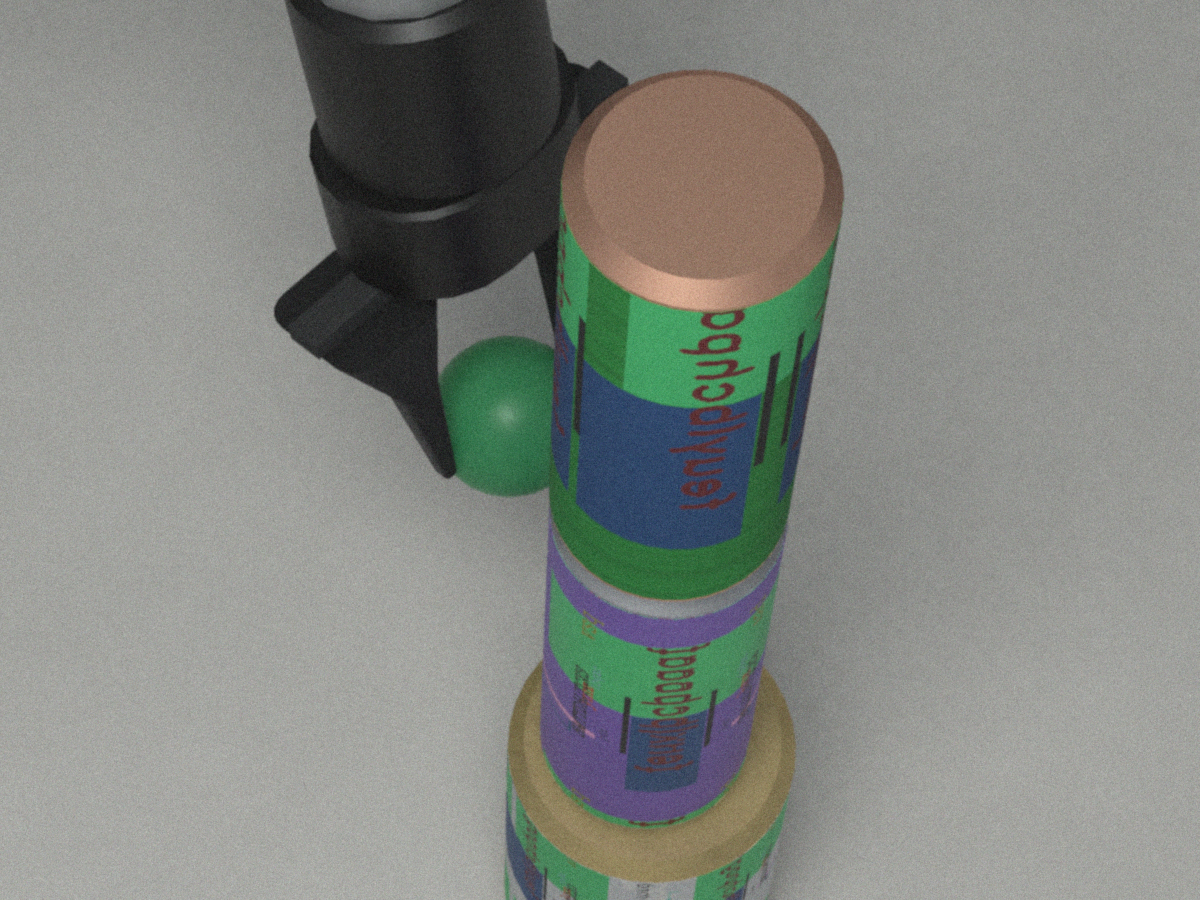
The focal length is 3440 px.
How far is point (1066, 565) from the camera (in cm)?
102.8
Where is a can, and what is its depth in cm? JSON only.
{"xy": [687, 328], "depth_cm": 63.9}
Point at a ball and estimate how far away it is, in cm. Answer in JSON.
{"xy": [500, 414], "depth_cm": 89.0}
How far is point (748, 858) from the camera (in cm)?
87.7
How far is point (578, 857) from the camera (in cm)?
86.7
